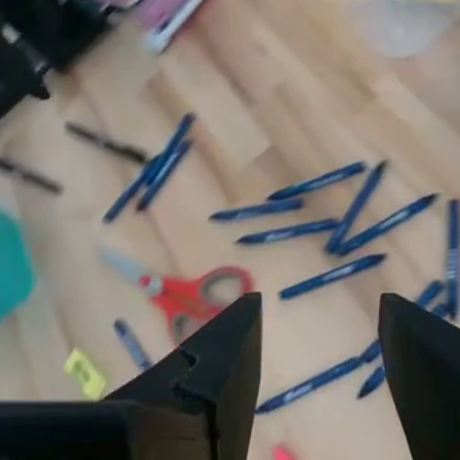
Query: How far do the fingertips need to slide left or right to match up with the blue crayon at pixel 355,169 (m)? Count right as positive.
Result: +0.049
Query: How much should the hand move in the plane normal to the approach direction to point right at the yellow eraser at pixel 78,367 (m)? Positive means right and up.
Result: [-0.197, -0.197]
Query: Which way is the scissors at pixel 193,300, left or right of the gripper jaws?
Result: left
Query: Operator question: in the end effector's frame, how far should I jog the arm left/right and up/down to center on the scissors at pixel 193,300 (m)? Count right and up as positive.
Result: [-0.087, -0.128]
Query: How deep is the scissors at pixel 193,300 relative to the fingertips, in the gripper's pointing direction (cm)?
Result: 23.5
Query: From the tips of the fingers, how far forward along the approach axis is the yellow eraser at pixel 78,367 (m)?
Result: 0.233
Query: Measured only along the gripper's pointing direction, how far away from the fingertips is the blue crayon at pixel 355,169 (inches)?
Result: 10.2
